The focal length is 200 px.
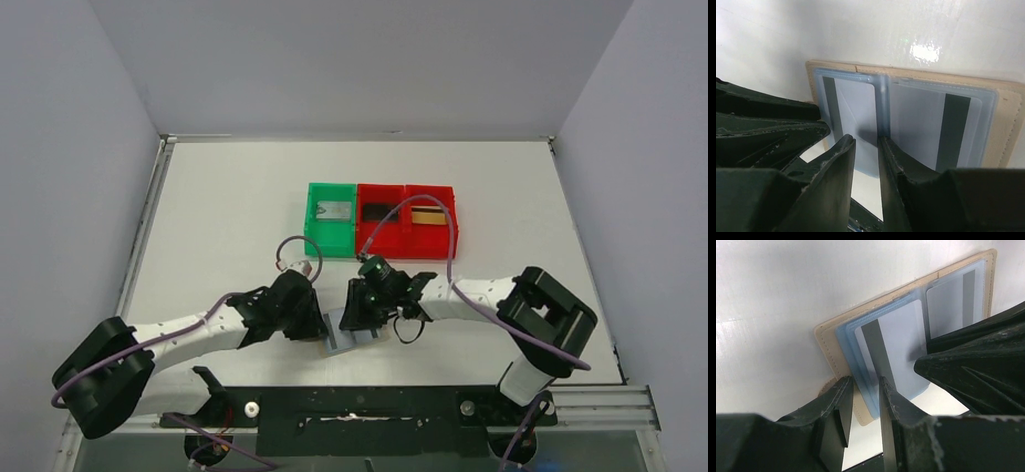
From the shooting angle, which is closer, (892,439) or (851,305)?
(892,439)

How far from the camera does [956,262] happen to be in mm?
153

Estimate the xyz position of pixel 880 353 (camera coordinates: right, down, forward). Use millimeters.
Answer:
(8, -2, 153)

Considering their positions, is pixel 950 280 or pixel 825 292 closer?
pixel 825 292

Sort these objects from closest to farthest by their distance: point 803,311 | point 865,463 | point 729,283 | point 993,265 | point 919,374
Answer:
point 729,283, point 803,311, point 919,374, point 993,265, point 865,463

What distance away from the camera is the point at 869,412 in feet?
0.580

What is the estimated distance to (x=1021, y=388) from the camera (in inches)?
3.95

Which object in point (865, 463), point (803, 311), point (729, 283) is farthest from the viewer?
point (865, 463)

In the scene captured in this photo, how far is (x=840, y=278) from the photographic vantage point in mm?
118

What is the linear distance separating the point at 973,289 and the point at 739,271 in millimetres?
173

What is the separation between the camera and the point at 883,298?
136 millimetres

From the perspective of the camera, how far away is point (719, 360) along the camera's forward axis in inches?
4.24

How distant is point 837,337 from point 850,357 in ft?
0.062

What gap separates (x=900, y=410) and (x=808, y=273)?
8.8 cm

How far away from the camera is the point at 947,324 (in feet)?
0.568

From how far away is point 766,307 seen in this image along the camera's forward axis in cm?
10.7

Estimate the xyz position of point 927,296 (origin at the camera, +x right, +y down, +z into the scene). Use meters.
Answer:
(0.044, -0.046, 0.153)

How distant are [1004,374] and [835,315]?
0.104 meters

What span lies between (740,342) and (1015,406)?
152 mm

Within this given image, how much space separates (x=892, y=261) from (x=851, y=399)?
9.7 cm

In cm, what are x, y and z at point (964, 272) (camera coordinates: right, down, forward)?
(7.8, -6.9, 16.0)

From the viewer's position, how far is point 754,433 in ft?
0.107

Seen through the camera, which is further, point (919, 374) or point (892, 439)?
point (919, 374)
